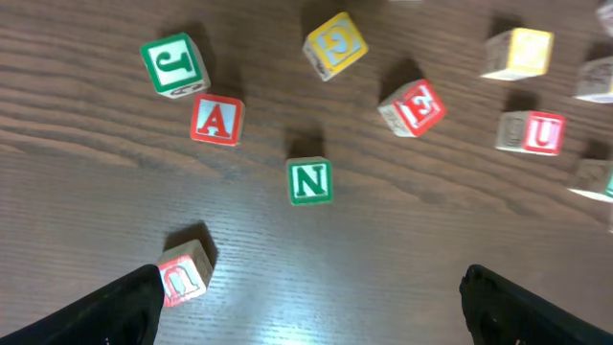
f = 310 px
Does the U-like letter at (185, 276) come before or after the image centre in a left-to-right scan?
before

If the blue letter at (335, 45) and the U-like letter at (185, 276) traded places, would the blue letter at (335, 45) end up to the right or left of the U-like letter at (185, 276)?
left

